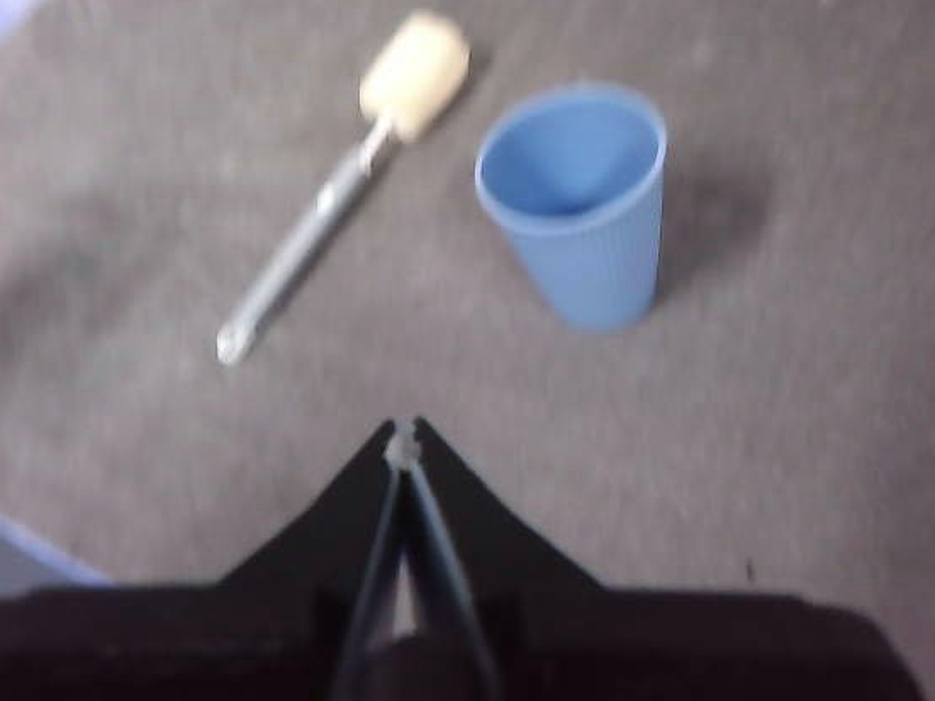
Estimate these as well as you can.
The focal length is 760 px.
### To nudge the blue ribbed cup with the gripper, which way should the gripper head, left or right, from the camera's view?
Right

### Which way, right or left, should a helper shove the blue ribbed cup, as seen by the camera, so the gap between it and the gripper shrinks?
Left

